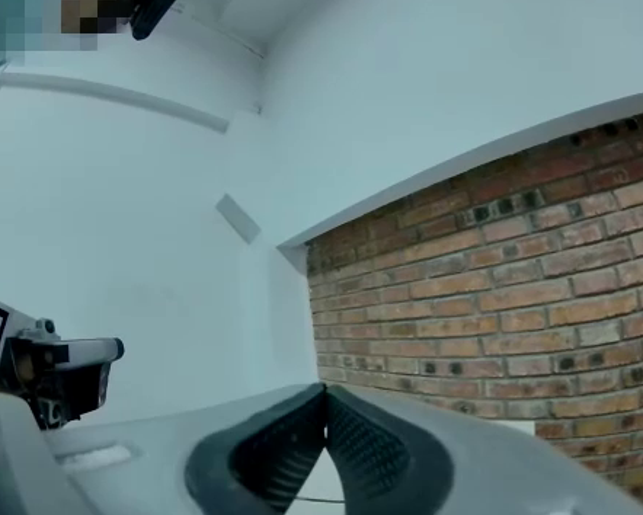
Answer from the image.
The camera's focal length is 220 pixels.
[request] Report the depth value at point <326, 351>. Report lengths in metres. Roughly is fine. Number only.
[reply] 0.88
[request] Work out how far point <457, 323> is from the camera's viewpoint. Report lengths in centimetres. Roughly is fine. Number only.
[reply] 54
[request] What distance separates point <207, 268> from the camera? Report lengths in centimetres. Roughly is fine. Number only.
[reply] 85
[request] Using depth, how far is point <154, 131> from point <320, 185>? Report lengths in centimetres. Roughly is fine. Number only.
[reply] 86
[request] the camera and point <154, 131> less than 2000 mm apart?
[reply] yes
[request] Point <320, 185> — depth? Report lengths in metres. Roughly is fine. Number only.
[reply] 0.78
